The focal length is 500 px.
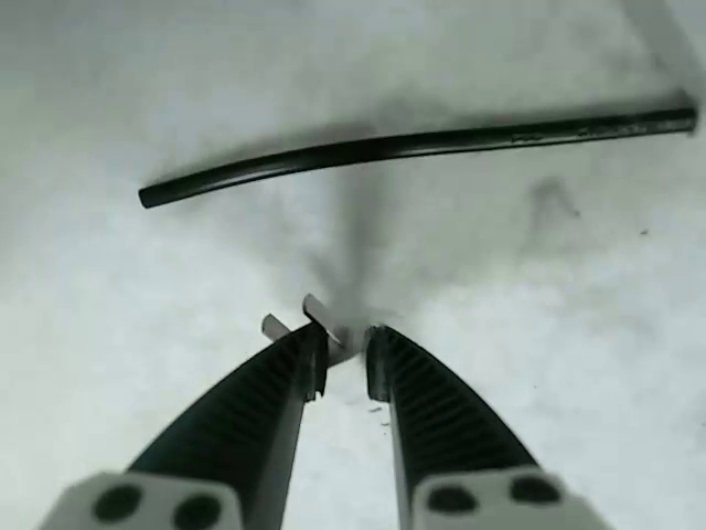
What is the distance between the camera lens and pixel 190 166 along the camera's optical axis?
4.67 inches

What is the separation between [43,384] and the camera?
14.6 cm

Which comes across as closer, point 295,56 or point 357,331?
point 295,56

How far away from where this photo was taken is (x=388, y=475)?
0.17 m

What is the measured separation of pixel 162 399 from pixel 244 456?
0.253 feet

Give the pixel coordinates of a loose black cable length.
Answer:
(419, 144)

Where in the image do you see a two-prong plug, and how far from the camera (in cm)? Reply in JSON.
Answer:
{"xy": [313, 311], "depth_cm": 13.2}

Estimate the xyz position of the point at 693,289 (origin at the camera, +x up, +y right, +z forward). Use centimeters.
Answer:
(-0.9, 10.0, 14.5)

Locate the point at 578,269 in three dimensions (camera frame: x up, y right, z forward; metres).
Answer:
(-0.003, 0.064, 0.140)

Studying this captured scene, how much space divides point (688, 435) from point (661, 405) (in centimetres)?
2.2

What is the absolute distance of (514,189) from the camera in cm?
12.7

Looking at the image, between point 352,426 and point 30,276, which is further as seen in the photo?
point 352,426

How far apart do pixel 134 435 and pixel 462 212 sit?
0.12 metres

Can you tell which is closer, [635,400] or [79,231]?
[79,231]

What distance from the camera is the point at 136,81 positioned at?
0.11m

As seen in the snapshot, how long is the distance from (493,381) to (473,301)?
0.103 feet

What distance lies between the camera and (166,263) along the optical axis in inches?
5.13

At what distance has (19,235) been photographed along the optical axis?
0.407 feet

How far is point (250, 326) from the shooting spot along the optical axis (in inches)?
5.57
